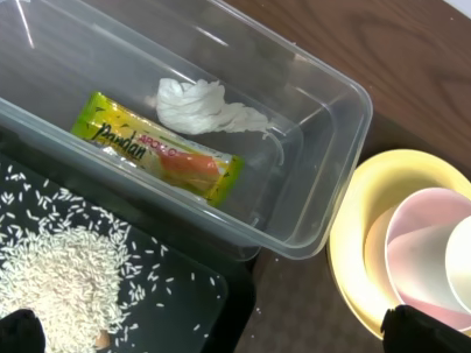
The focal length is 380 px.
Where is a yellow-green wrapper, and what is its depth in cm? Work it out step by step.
Pixel: (198, 169)
Edges: (83, 109), (232, 184)
Size in pixels = √((232 − 83)² + (184 − 109)²) = 167 px
True size ≈ 13.3 cm
Depth = focal length × true size ÷ size in pixels = 380 × 13.3 ÷ 167 = 30.3 cm
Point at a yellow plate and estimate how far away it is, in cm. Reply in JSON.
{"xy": [398, 171], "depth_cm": 36.6}
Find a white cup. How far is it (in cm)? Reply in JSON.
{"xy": [457, 262], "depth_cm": 27.2}
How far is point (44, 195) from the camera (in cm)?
29.5
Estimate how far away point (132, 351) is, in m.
0.289
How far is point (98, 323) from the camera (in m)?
0.287
